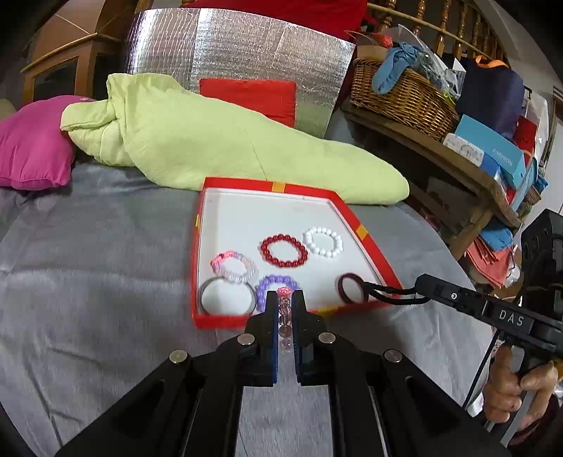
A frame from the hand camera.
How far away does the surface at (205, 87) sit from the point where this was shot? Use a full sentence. By my estimate, the surface at (205, 87) is 0.676 m from the camera.
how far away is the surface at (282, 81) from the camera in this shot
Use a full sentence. The distance between the lens and the surface at (282, 81) is 0.754 m.
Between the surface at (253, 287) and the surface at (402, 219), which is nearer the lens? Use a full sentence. For the surface at (402, 219) versus the surface at (253, 287), closer to the camera is the surface at (253, 287).
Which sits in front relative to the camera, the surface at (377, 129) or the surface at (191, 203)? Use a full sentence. Between the surface at (377, 129) and the surface at (191, 203), the one more in the foreground is the surface at (191, 203).
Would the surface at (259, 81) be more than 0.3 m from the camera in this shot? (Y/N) Y
